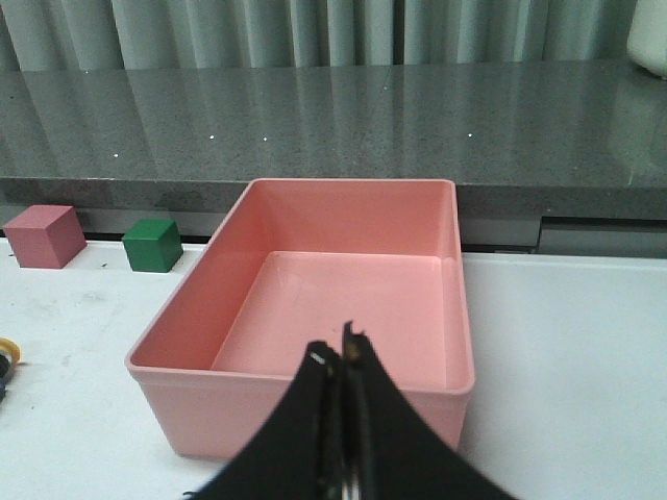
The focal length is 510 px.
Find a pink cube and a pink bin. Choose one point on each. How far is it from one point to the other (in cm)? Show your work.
Pink cube: pixel (45, 234), depth ≈ 63.9 cm
Pink bin: pixel (306, 255), depth ≈ 64.9 cm
Difference across the image ≈ 32.3 cm
Depth difference = 64.9 − 63.9 = 1.0 cm
Total distance = √(difference across the image² + depth difference²) = √(32.3² + 1.0²) = 32.3 cm
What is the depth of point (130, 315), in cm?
57.4
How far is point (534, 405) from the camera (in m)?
0.434
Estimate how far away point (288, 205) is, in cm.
62.4
